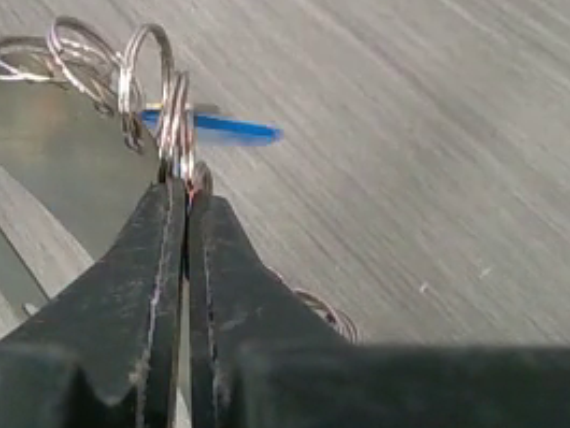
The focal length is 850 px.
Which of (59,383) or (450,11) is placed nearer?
(59,383)

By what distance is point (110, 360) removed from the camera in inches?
3.02

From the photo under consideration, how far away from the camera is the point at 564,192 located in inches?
12.22

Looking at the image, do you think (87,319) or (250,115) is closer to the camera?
(87,319)

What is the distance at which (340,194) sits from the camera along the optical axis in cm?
33.4

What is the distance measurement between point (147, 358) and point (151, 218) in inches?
2.02

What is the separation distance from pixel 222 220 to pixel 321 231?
0.679ft

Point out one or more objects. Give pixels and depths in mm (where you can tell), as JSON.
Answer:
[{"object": "blue key", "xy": [235, 127], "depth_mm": 353}, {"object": "keyring", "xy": [95, 54]}]

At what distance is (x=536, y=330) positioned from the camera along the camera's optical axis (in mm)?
304

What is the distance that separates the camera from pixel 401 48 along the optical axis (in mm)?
339

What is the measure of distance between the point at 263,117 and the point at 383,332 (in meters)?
0.099

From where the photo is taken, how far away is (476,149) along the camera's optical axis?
0.322 meters

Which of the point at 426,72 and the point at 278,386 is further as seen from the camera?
the point at 426,72

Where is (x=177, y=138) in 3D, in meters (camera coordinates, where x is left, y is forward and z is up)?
(0.019, 0.148, 0.013)

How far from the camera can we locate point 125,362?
0.251ft

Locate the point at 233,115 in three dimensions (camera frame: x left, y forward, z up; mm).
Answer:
(22, 355, 42)

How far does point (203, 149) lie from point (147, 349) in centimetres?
27.9

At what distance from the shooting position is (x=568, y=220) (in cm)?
30.8
